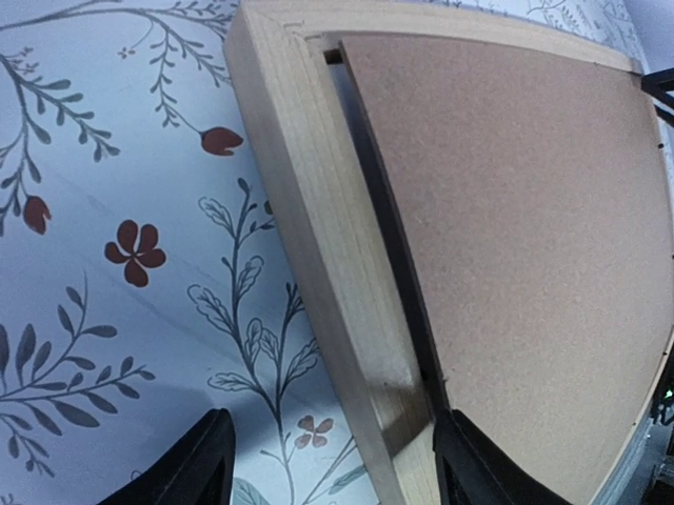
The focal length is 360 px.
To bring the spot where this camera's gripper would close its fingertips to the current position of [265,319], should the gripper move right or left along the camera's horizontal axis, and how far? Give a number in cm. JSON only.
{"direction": "left", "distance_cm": 2.0}

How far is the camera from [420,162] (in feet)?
0.338

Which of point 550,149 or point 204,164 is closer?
point 204,164

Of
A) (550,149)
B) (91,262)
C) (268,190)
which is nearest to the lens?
(91,262)

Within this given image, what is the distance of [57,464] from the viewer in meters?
0.071

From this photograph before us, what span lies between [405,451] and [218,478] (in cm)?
5.6

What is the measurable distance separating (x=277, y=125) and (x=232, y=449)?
0.092m

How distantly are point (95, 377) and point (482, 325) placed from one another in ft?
0.392

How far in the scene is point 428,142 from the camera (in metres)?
0.104

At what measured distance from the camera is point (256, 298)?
0.333ft

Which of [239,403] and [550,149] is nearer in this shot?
[239,403]

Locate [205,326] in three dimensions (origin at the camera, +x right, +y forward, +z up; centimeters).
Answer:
(-3.6, 9.5, -2.2)

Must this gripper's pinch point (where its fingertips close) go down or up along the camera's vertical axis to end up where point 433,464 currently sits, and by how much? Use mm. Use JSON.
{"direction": "down", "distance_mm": 20}

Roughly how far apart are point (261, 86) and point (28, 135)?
2.66 inches

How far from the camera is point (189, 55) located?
0.301ft

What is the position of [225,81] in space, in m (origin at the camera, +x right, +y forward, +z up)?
(-0.033, 0.097, 0.050)

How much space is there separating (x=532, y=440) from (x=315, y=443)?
0.095 m

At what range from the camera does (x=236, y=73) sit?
94 mm

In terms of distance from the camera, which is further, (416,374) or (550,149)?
(550,149)

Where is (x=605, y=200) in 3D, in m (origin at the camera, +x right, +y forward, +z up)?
(0.150, 0.159, 0.026)

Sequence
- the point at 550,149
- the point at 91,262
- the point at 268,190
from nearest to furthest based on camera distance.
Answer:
1. the point at 91,262
2. the point at 268,190
3. the point at 550,149

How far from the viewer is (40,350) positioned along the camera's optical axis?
0.072 m

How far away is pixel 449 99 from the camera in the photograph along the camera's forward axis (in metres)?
0.110

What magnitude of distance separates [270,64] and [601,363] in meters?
0.210

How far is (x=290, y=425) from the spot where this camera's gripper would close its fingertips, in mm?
19

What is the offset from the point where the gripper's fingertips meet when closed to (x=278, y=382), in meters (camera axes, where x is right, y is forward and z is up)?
(-0.017, 0.010, 0.011)

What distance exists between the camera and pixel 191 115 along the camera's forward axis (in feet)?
0.304
